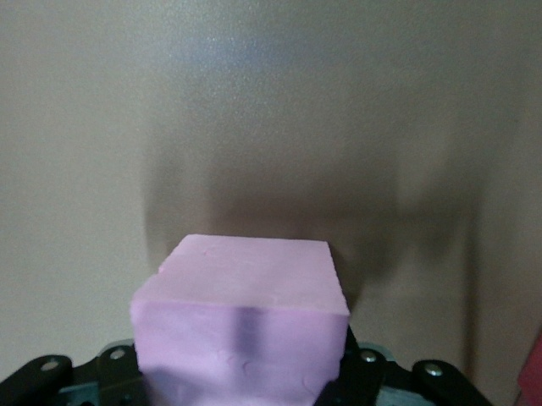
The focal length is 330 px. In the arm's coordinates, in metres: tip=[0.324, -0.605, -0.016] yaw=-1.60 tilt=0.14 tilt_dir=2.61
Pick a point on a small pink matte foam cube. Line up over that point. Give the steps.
Small pink matte foam cube: pixel (240, 320)
Going straight down, the gripper lands at: (253, 330)
Gap right in the image ≈ 0.006 m (measured parallel to the ground, though from here the point appears left of the landing spot)
Gap up in the image ≈ 0.044 m
Image right, in the arm's axes = (cos(yaw), sin(yaw)) = (cos(-1.60), sin(-1.60)) = (-0.029, -1.000)
Image up, in the arm's axes = (-sin(yaw), cos(yaw)) = (1.000, -0.029)
Move = gap right * image right + gap up * image up = 0.006 * (-0.029, -1.000) + 0.044 * (1.000, -0.029) = (0.044, -0.007) m
Goal = tip + move = (0.324, -0.605) + (0.044, -0.007) = (0.368, -0.612) m
Length of the move = sqrt(0.044^2 + (-0.007)^2) = 0.045 m
Lined up already (within 0.02 m)? 0.045 >= 0.02, so no
